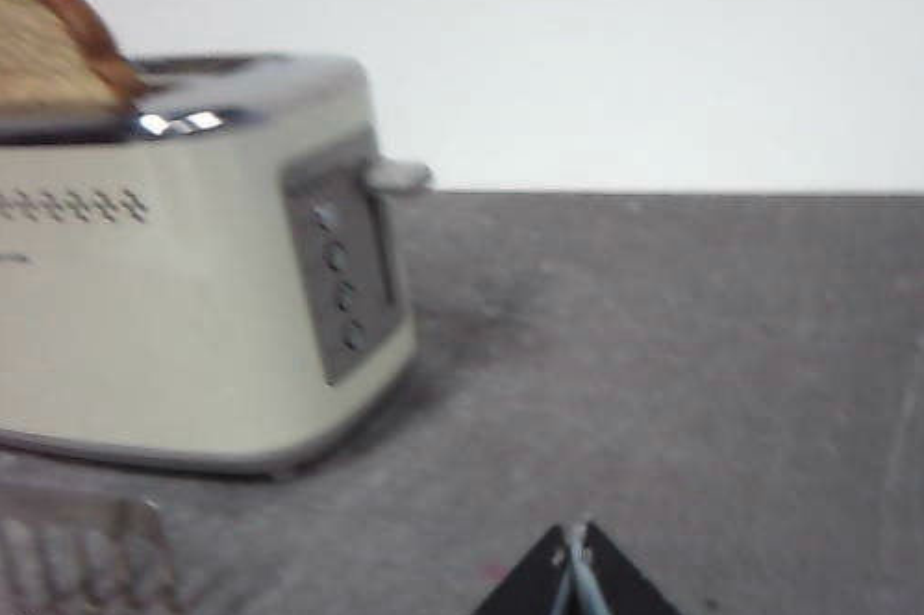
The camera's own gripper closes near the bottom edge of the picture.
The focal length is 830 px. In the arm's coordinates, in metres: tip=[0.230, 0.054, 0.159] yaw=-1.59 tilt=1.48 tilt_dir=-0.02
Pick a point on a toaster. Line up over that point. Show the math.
Toaster: at (171, 295)
Where the gripper would land: below the picture
Offset right in the picture ≈ -0.171 m
Offset up in the picture ≈ 0.238 m
Picture right, in the arm's axes = (cos(yaw), sin(yaw)) = (cos(-1.59), sin(-1.59)) = (-0.019, -1.000)
Picture up, in the arm's axes = (-sin(yaw), cos(yaw)) = (1.000, -0.019)
Move = offset right × picture right + offset up × picture up = -0.171 × (-0.019, -1.000) + 0.238 × (1.000, -0.019) = (0.241, 0.166) m
New position = tip + move = (0.230, 0.054) + (0.241, 0.166) = (0.471, 0.220) m
Length of the move = √(0.241² + 0.166²) = 0.293 m
Lined up before moving (within 0.02 m)? 0.293 ≥ 0.02, so no
